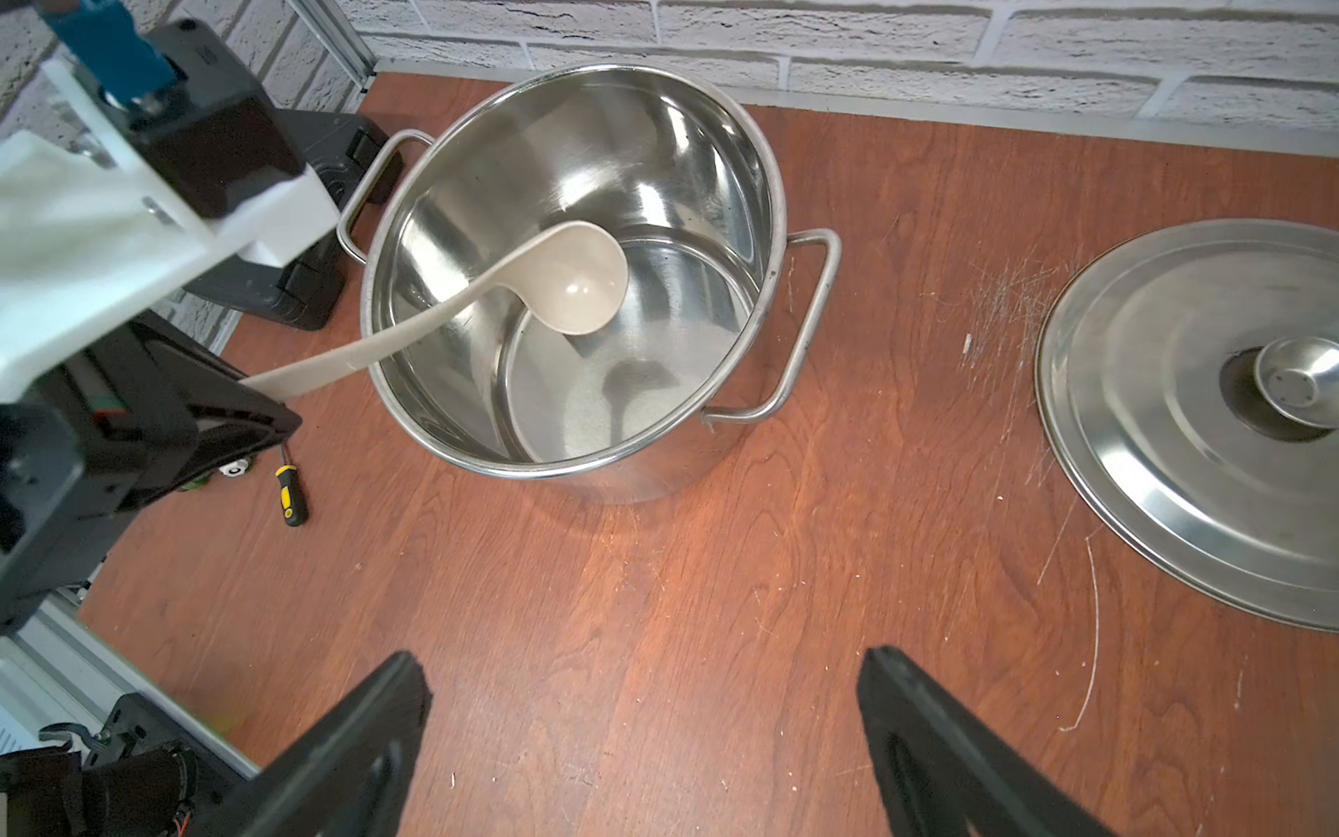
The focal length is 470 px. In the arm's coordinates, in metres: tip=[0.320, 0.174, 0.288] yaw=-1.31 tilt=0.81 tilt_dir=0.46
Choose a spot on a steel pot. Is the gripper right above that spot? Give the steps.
Steel pot: pixel (621, 146)
Where the gripper would land: (724, 612)
Error right in the picture ≈ -0.060 m
Error up in the picture ≈ 0.318 m
Picture right, in the arm's axes = (cos(yaw), sin(yaw)) = (cos(-1.31), sin(-1.31)) = (0.258, -0.966)
Picture up, in the arm's axes = (-sin(yaw), cos(yaw)) = (0.966, 0.258)
Move = error right * picture right + error up * picture up = -0.060 * (0.258, -0.966) + 0.318 * (0.966, 0.258) = (0.292, 0.140) m
Goal = tip + move = (0.320, 0.174) + (0.292, 0.140) = (0.612, 0.314) m
Distance to move = sqrt(0.292^2 + 0.140^2) = 0.324 m
Lined up (within 0.02 m)? 0.324 >= 0.02, so no
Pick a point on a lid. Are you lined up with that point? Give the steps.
Lid: pixel (1188, 457)
Where the gripper would land: (724, 612)
Error right in the picture ≈ 0.302 m
Error up in the picture ≈ 0.092 m
Picture right, in the arm's axes = (cos(yaw), sin(yaw)) = (cos(-1.31), sin(-1.31)) = (0.258, -0.966)
Picture up, in the arm's axes = (-sin(yaw), cos(yaw)) = (0.966, 0.258)
Move = error right * picture right + error up * picture up = 0.302 * (0.258, -0.966) + 0.092 * (0.966, 0.258) = (0.167, -0.268) m
Goal = tip + move = (0.320, 0.174) + (0.167, -0.268) = (0.487, -0.094) m
Distance to move = sqrt(0.167^2 + (-0.268)^2) = 0.316 m
Lined up (within 0.02 m)? 0.316 >= 0.02, so no
